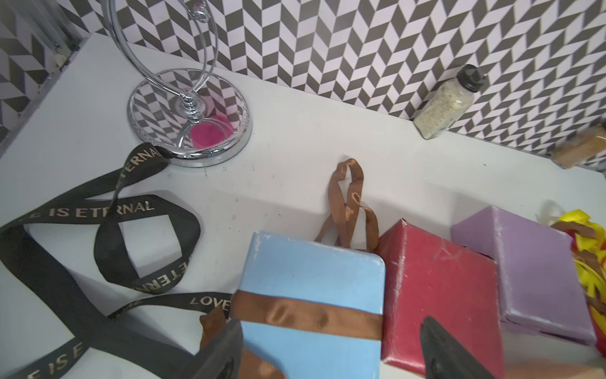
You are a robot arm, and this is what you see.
[request] To nest the brown ribbon seen at (285,312) onto the black lettered ribbon seen at (98,332), which horizontal direction must the brown ribbon seen at (285,312) move as the camera sees it: left or right?
[reply] Left.
[request] Would the brown ribbon seen at (285,312) have to shift left in the image to move horizontally toward the black lettered ribbon seen at (98,332)?
[reply] Yes.
